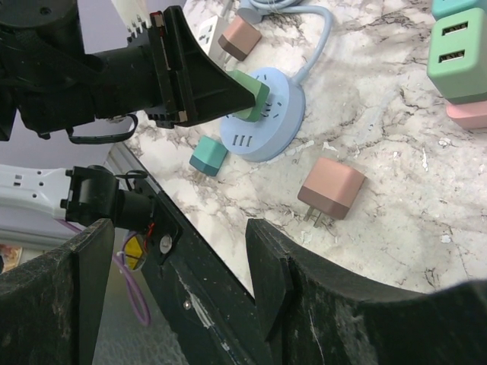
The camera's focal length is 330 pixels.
[request] Which would survive longer if the image were gradually cropped from the right: the green USB plug at <463, 68> or the round blue socket hub at <256, 140>?
Options: the green USB plug | the round blue socket hub
[reply] the round blue socket hub
[request] If a laser pointer held at the green USB plug at <463, 68> put its dot on the round blue socket hub at <256, 140>, in which direction across the image was it shining, right or left?
Options: right | left
[reply] left
